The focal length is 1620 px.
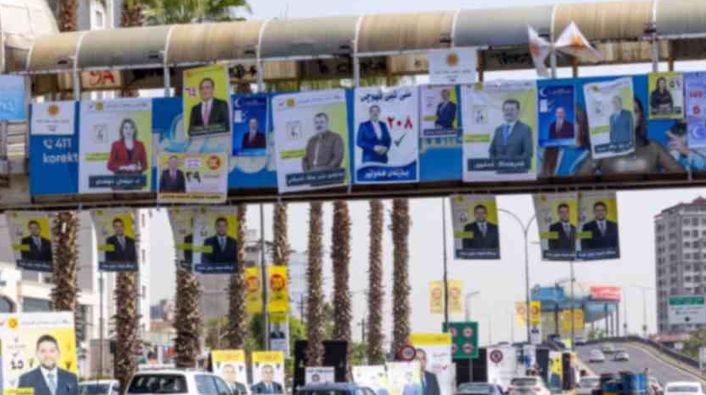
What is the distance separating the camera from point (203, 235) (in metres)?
38.3

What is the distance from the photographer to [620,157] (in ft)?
112

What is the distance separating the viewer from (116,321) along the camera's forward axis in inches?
1852

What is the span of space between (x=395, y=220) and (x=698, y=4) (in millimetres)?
43831

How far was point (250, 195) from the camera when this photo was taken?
37.3 meters

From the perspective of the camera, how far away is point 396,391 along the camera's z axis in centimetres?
6846

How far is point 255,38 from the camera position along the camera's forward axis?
36.1 metres

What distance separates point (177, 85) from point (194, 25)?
2081 millimetres

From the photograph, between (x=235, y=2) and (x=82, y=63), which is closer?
(x=82, y=63)

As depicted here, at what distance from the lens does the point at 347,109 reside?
35.7 metres

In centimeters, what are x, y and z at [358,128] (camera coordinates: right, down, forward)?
(13, -150, 3543)

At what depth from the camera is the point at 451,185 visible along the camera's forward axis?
35903mm

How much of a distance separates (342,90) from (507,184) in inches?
163

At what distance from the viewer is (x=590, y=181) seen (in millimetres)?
35089

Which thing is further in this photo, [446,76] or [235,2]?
[235,2]

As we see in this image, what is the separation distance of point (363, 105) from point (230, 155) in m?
3.28

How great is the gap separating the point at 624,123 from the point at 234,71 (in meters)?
10.4

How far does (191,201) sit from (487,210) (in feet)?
21.8

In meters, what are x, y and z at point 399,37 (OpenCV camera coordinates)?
(1.00, -3.46, 35.06)

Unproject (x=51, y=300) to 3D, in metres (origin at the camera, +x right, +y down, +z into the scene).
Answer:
(-8.32, 2.83, 44.94)
